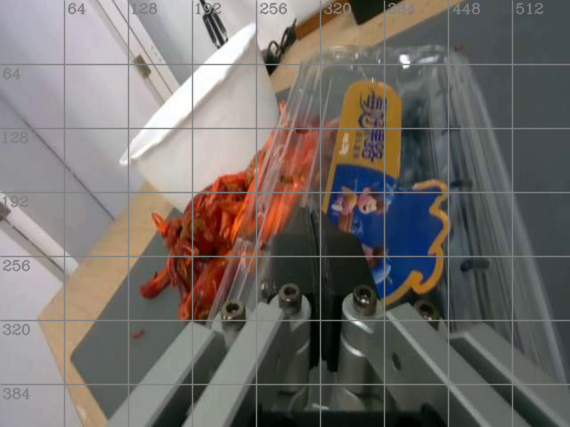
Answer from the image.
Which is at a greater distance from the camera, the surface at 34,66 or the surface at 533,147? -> surface at 34,66
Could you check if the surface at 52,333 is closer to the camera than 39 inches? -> yes
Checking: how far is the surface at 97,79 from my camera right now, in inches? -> 30.9
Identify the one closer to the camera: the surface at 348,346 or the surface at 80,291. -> surface at 348,346
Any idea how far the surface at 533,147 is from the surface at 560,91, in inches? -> 1.5
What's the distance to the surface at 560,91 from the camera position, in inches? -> 6.4
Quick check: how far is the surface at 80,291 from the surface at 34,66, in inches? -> 23.9
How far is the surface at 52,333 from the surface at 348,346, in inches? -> 21.7
